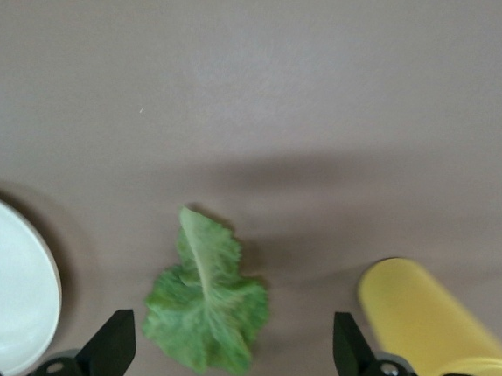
Query: In this picture, the yellow squeeze bottle at (420, 324) is left of the gripper or right?
Result: right
Query: In this picture, the leaf at (208, 311) is left of the gripper or right?
Result: left
Query: What forward advance puts the fingertips level with the yellow squeeze bottle at (420, 324), in cm?
Result: 5.1
Query: How much does the wrist need to advance for the fingertips to be even with the leaf at (208, 311), in cm?
Result: 14.3
